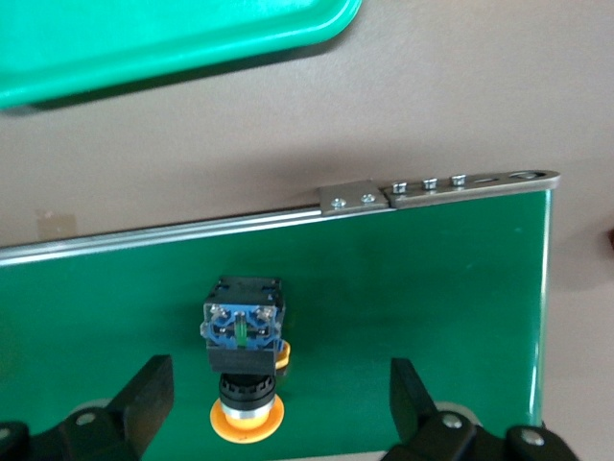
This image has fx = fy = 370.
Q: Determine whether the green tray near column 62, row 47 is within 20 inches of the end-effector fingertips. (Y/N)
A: Y.
